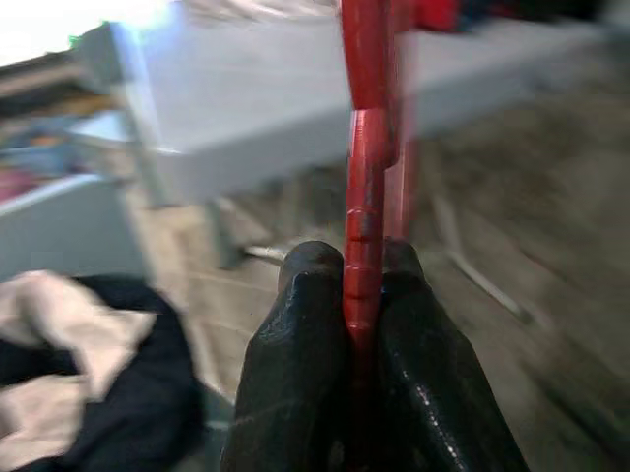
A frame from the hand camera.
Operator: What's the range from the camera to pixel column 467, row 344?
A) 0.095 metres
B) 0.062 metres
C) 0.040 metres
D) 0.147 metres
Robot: B
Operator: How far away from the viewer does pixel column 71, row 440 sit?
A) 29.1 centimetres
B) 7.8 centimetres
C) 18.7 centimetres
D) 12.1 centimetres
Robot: A
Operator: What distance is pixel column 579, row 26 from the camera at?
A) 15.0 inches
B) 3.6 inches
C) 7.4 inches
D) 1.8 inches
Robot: A
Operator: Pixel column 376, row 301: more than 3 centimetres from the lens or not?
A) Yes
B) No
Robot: A
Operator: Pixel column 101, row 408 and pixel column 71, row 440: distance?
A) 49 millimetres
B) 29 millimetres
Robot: B
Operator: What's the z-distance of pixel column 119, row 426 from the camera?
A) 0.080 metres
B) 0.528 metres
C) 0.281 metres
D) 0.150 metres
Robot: C
